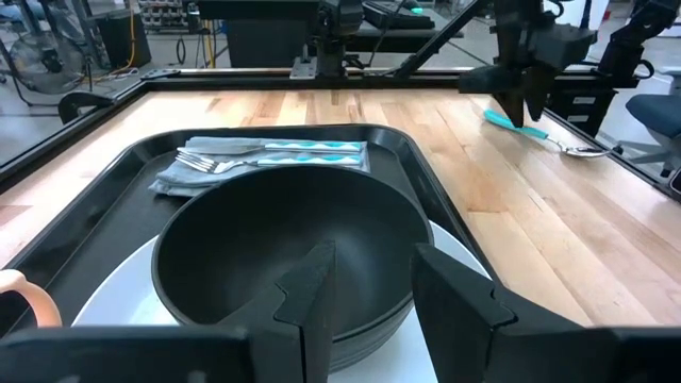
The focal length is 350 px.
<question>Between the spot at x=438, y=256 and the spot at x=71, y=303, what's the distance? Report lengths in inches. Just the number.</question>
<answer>11.3</answer>
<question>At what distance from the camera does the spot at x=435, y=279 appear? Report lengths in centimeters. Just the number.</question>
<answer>8.3</answer>
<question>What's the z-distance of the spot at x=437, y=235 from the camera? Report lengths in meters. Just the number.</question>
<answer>0.272</answer>
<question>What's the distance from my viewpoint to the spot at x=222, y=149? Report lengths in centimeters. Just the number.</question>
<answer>42.6</answer>
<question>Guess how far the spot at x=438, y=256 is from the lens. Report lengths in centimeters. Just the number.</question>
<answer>9.2</answer>
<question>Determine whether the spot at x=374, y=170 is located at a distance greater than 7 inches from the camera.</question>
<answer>Yes</answer>
